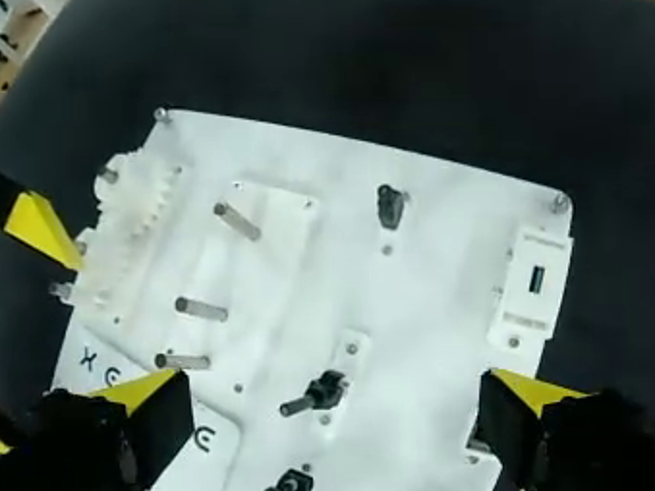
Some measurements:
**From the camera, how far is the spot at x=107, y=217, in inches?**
About 10 in

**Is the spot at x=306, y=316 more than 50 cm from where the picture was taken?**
No

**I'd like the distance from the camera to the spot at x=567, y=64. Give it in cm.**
About 22 cm

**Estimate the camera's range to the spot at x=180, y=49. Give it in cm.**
About 32 cm

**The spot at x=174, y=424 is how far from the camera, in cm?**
About 10 cm

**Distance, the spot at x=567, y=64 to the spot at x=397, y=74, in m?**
About 0.12 m

